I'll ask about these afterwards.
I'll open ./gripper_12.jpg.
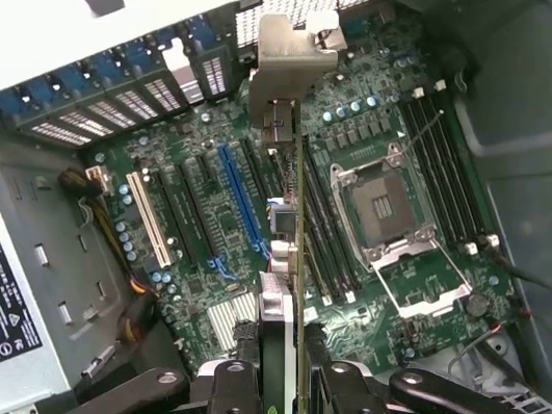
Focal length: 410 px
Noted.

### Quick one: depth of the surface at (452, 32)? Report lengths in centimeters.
34.1

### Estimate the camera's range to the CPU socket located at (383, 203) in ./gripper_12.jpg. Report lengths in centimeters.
37.2

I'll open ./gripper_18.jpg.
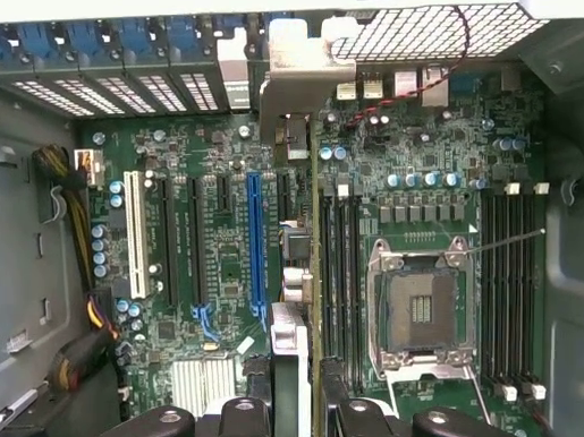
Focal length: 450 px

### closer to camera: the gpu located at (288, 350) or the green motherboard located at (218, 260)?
gpu

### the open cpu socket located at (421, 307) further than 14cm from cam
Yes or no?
yes

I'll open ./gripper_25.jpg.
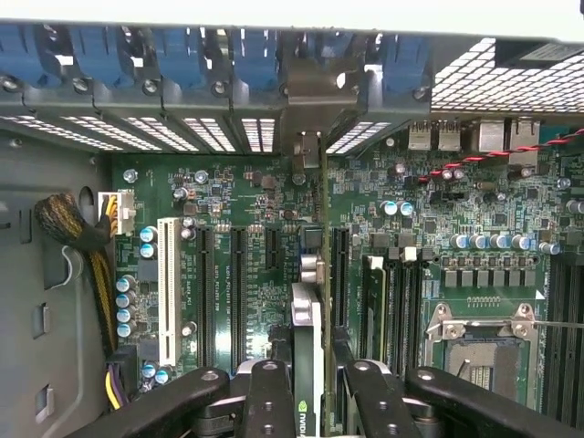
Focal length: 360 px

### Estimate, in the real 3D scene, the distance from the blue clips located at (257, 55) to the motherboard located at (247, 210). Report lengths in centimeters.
13.0

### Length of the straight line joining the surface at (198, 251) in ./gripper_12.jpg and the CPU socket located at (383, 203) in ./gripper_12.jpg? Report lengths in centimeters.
17.1

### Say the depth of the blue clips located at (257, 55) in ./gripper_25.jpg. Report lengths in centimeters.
9.5

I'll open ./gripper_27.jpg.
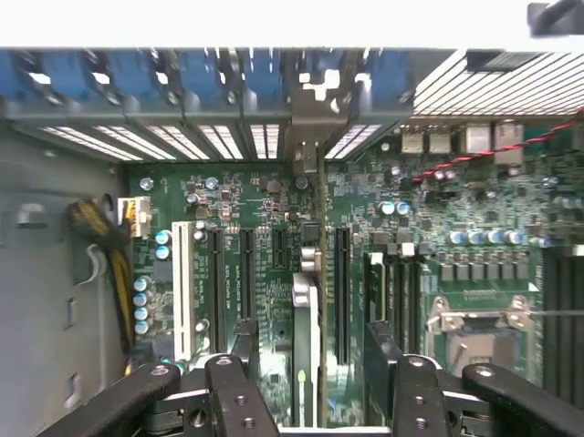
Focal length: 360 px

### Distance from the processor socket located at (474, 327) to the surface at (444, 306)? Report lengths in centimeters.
2.5

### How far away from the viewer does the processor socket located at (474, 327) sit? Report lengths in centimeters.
24.1

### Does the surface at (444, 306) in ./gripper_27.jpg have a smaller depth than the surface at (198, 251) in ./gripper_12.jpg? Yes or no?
yes

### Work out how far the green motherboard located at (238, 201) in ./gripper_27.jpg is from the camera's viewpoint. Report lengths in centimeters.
23.4

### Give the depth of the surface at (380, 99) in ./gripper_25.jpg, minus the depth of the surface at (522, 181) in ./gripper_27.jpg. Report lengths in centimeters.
-13.2

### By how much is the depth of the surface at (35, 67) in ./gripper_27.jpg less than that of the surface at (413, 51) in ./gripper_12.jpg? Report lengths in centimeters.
25.9

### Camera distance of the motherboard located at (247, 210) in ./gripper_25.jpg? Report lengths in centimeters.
21.8

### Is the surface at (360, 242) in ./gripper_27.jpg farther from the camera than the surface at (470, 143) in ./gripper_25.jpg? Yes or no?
yes

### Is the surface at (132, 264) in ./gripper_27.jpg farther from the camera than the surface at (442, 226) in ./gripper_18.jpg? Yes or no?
no

